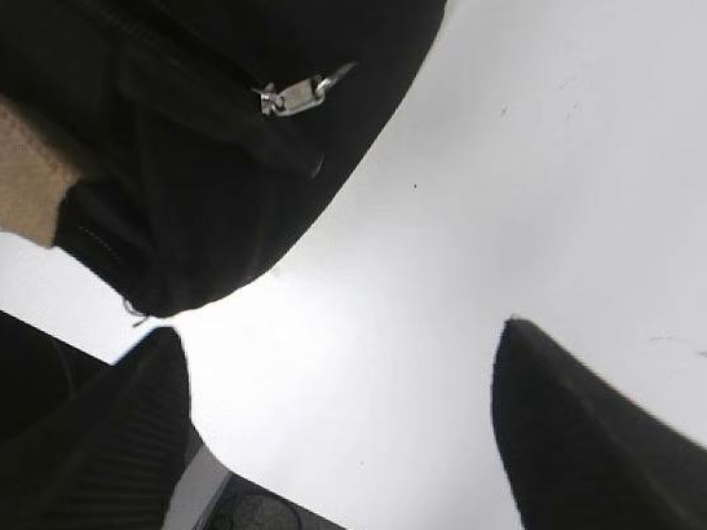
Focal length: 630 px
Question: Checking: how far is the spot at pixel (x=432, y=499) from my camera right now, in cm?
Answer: approximately 36.6 centimetres

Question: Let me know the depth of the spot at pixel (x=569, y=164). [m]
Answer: approximately 0.327 metres

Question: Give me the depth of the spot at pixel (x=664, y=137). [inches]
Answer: approximately 12.7 inches

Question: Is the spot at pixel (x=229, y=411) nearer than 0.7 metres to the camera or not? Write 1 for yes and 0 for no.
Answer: 1

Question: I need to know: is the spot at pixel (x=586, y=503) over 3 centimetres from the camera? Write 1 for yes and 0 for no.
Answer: 1

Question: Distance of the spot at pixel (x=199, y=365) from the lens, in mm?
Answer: approximately 357 millimetres

